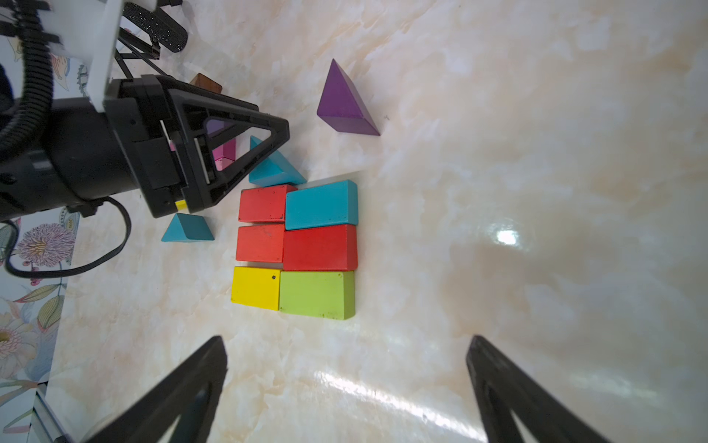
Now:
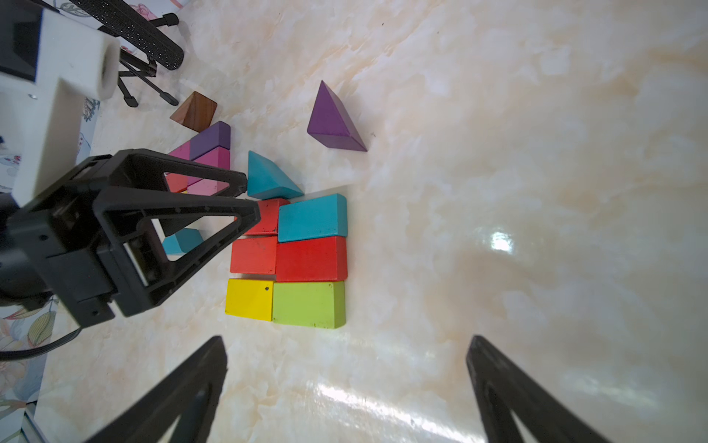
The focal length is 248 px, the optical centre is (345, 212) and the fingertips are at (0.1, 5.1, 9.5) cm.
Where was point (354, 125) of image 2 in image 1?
[366, 107]
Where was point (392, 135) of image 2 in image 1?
[408, 118]
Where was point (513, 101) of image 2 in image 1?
[543, 80]
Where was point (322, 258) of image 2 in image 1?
[332, 247]
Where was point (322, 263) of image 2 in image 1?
[332, 251]
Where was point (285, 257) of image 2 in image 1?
[293, 245]
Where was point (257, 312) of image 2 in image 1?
[263, 301]
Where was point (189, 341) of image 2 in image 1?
[195, 328]
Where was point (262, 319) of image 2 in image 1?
[268, 308]
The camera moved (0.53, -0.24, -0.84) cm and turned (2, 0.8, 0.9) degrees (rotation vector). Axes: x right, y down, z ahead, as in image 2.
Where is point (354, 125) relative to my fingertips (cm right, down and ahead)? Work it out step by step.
Same point in image 1: (366, 107)
Lens distortion: small
Corrected for the turn = (366, 107) rotated by (-2, -0.8, -0.9) degrees = (361, 117)
Shift in y = 117 - 125 = -8 px, too small to triangulate
Depth by eye ≈ 20.4 cm
Right of the camera ≈ 0.7 cm
Down from the camera ≈ -6.7 cm
From the fingertips = (right, down, depth) - fingertips = (0.7, -6.7, 20.4) - (0.1, 5.1, 9.5) = (0.6, -11.8, 10.9) cm
Is that point where the fingertips would close? no
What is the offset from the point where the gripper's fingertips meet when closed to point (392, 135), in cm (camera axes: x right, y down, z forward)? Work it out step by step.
Same point in image 1: (408, 118)
Lens distortion: small
Corrected for the turn = (408, 118) rotated by (-2, -0.8, -0.9) degrees = (402, 127)
Shift in x = 402 - 392 = 10 px
Pixels from centre = 402 - 345 = 57 px
Depth = (focal length * move right - pixels from centre * move ahead) / shift = (248 * 0.53 - 57 * (-0.84)) / 10 = (131.44 - (-47.88)) / 10 = 179.32 / 10 = 17.9 cm
Right of the camera ≈ 3.4 cm
Down from the camera ≈ -5.2 cm
From the fingertips = (right, down, depth) - fingertips = (3.4, -5.2, 17.9) - (0.1, 5.1, 9.5) = (3.3, -10.3, 8.4) cm
Is that point where the fingertips would close? no
